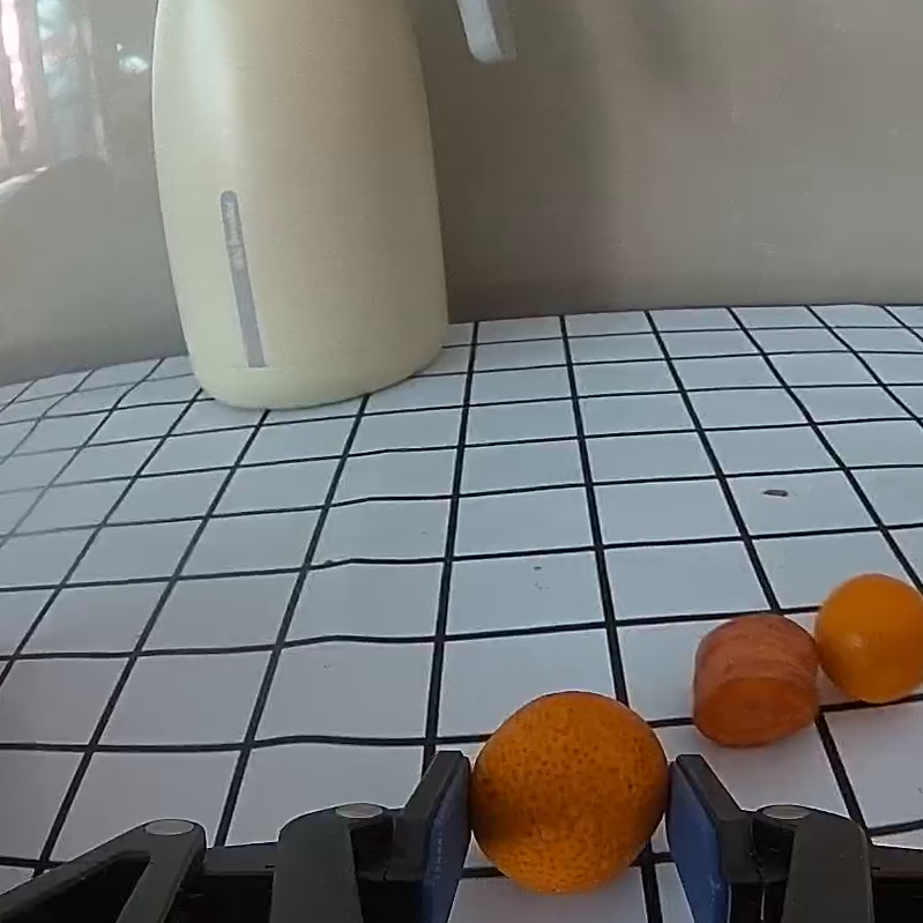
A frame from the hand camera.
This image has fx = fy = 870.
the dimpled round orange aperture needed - 1.2 in.
